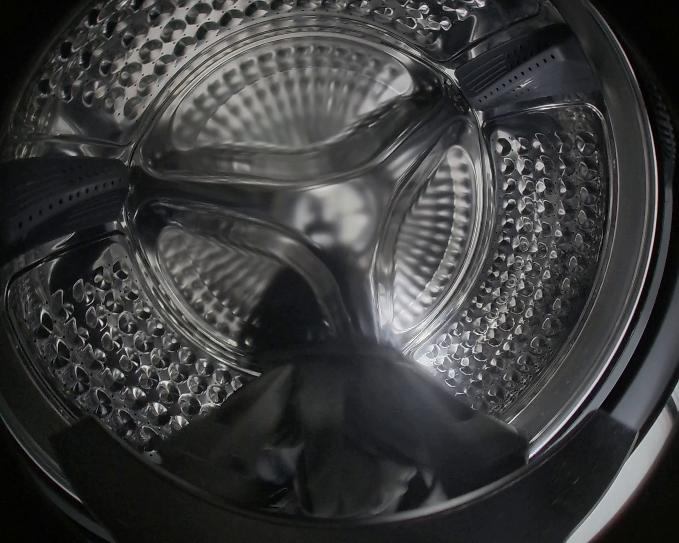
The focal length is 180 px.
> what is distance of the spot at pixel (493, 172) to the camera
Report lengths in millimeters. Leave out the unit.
202
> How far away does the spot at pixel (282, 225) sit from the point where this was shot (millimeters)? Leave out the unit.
166
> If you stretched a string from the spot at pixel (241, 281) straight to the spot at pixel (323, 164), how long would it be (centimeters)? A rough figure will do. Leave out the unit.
15
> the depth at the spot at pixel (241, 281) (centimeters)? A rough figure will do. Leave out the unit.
20
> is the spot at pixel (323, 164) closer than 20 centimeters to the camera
yep
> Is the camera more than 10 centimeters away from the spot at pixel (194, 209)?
yep
